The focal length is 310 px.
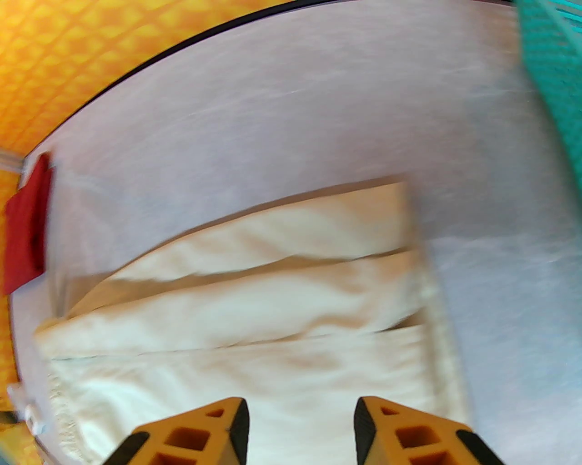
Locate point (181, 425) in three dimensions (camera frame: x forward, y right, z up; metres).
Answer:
(0.067, -0.030, -0.047)

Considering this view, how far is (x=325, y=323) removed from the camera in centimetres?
19.0

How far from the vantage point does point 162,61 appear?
0.940ft

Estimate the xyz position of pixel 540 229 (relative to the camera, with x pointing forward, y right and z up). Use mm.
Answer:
(145, 160, 12)

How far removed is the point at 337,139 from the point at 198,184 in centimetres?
11.6

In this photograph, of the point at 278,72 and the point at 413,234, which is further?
the point at 278,72

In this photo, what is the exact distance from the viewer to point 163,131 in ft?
0.86

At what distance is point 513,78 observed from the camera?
0.15 metres

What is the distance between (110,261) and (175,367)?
132 mm

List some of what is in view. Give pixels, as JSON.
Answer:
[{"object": "red shirt", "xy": [26, 235]}]

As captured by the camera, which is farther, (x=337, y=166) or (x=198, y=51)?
(x=198, y=51)

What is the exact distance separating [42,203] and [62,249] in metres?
0.13

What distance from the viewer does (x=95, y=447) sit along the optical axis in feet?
0.79

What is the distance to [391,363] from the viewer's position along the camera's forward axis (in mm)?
172

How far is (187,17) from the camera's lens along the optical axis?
25.0 cm

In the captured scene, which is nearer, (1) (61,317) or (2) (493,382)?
(2) (493,382)

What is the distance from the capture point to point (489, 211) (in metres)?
0.16

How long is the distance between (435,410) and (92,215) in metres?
0.38
